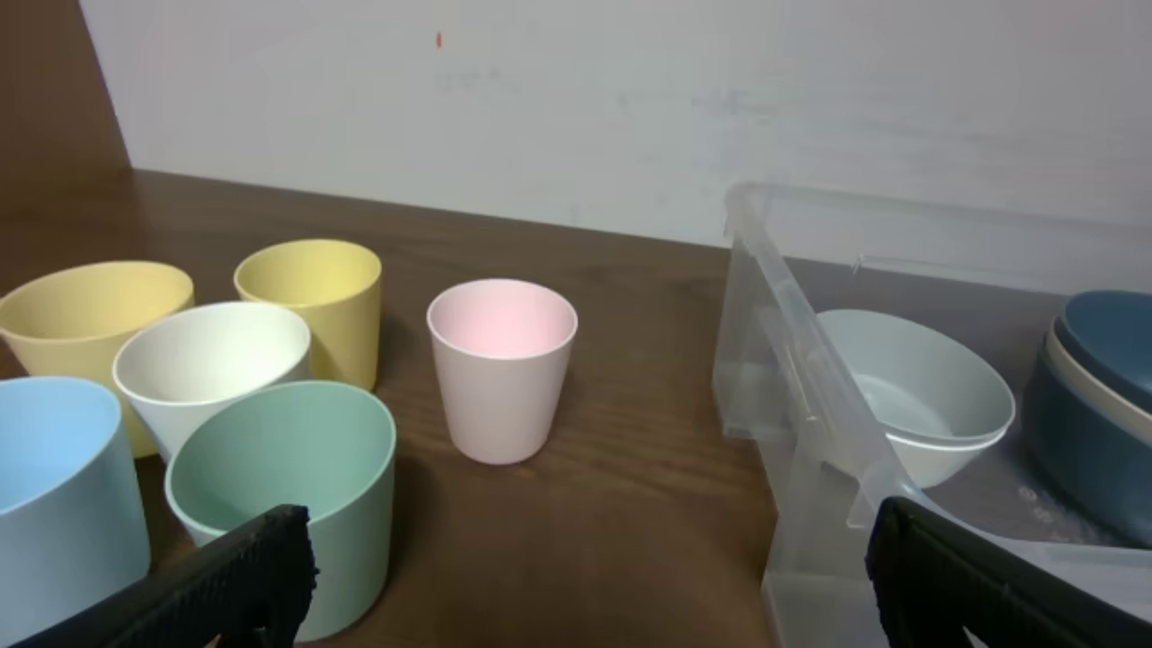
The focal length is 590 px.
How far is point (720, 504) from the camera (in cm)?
32.1
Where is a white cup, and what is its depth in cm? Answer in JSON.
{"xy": [225, 350], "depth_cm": 29.1}
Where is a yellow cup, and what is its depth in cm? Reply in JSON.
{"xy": [74, 314], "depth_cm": 30.2}
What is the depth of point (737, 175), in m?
0.57
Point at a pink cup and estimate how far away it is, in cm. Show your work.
Pixel: (501, 321)
Opposite edges: (495, 279), (527, 456)
Span in pixels = √((527 - 495)² + (456 - 279)²) = 180 px
Real span ≈ 10.2 cm
Depth = focal length · real span / span in pixels = 590 · 10.2 / 180 = 33.4 cm
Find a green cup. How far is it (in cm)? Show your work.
Pixel: (294, 447)
Opposite edges: (224, 410), (386, 566)
Span in pixels = √((386 - 224)² + (566 - 410)²) = 225 px
Real span ≈ 9.2 cm
Depth = focal length · real span / span in pixels = 590 · 9.2 / 225 = 24.1 cm
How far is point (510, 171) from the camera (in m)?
0.60
